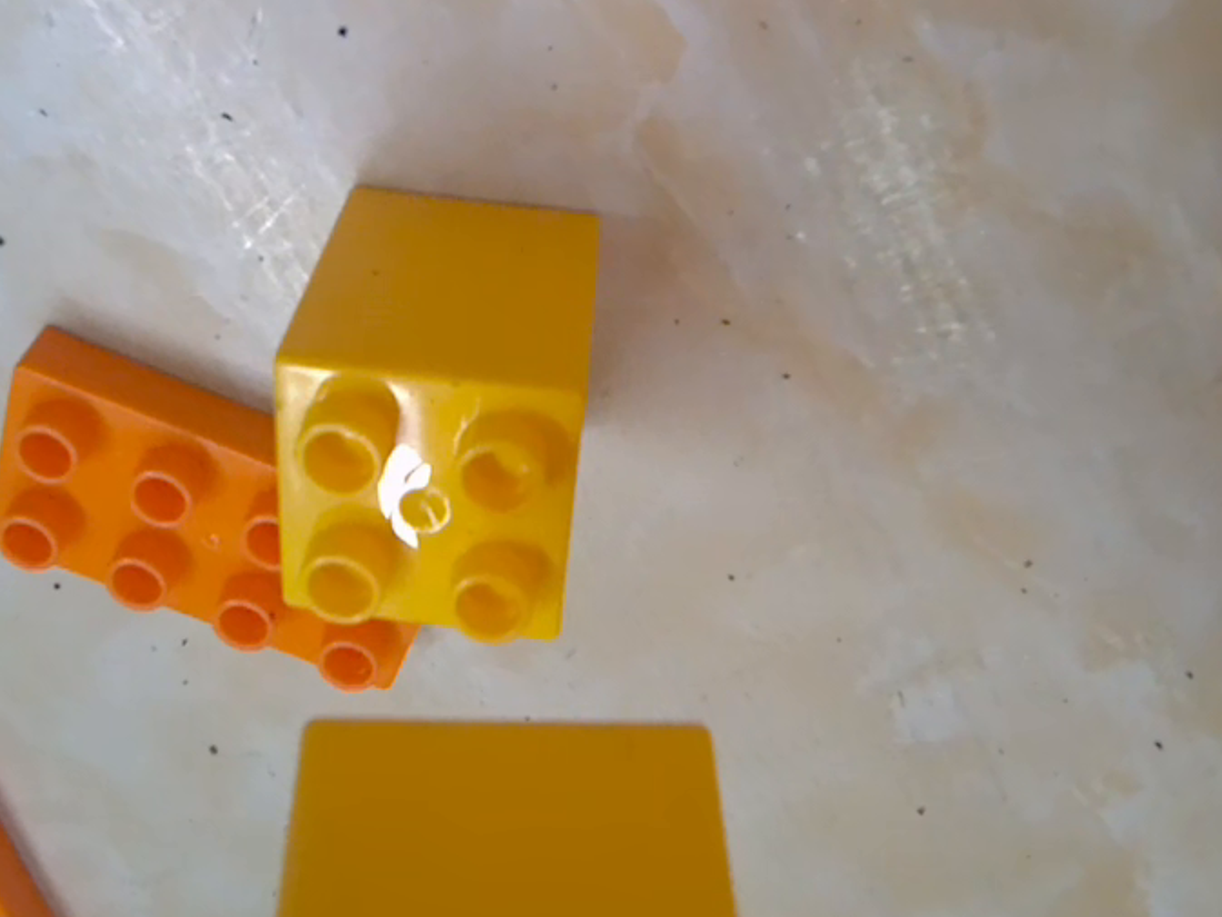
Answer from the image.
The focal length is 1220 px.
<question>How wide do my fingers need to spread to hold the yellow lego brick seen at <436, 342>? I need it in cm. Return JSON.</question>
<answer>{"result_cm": 3.2}</answer>
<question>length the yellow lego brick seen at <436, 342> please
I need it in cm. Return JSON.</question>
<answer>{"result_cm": 4.8}</answer>
